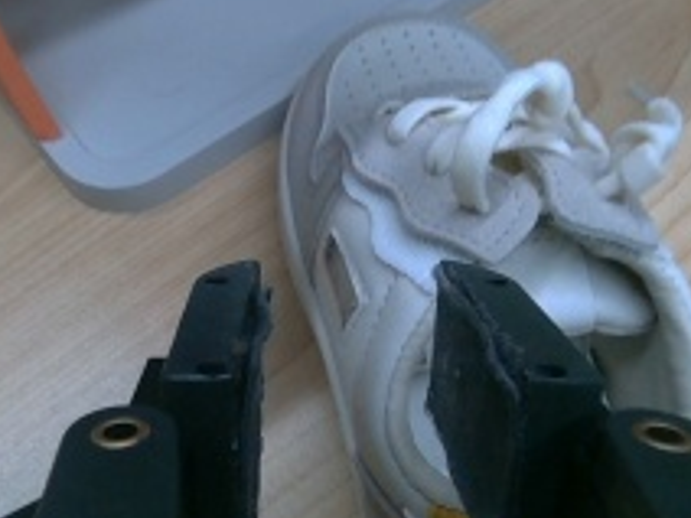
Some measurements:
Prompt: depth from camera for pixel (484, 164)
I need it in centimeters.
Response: 14.3 centimeters

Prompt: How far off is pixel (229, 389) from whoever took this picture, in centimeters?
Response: 7.4 centimeters

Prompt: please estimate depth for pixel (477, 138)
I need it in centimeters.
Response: 14.2 centimeters

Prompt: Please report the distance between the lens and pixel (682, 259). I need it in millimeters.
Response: 205 millimeters

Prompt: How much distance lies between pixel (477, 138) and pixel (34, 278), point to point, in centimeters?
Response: 12.4 centimeters

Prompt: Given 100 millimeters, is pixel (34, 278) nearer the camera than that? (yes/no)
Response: no

